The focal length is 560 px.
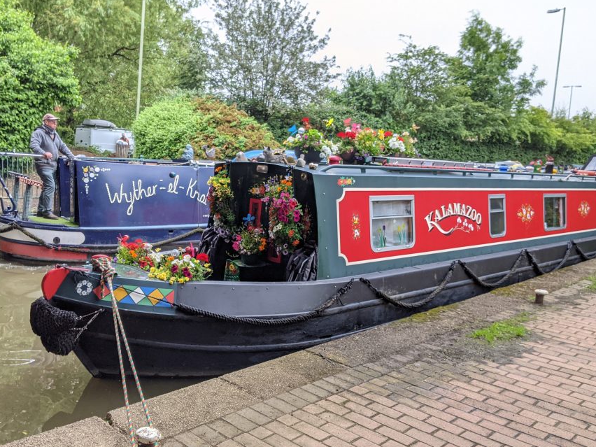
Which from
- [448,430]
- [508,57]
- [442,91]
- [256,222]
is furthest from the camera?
[508,57]

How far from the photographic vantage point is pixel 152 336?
4738 mm

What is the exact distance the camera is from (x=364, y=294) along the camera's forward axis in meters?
5.62

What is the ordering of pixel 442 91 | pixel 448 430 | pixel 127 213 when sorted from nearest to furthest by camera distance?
1. pixel 448 430
2. pixel 127 213
3. pixel 442 91

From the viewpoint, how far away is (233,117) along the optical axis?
15.8 m

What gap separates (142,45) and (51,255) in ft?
37.2

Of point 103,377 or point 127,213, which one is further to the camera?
point 127,213

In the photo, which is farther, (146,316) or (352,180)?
(352,180)

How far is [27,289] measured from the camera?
7.96m

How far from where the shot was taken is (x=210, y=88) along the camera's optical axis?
1984cm

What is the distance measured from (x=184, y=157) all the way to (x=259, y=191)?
5448 mm

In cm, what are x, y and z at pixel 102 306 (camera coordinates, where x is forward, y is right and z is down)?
(462, -164, 69)

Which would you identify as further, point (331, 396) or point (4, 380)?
point (4, 380)

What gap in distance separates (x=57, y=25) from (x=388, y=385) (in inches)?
813

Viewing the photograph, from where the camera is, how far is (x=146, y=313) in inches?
182

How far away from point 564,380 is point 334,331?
2032 mm

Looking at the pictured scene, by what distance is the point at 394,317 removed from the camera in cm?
600

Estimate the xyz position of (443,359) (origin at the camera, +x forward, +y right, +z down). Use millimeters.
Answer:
(4540, 1175, 1096)

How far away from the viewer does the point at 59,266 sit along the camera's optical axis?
478 cm

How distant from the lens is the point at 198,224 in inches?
404

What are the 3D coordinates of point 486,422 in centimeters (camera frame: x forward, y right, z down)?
(350, 117, 123)

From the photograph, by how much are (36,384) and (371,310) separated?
3280 mm

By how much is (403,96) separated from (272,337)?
1838 cm
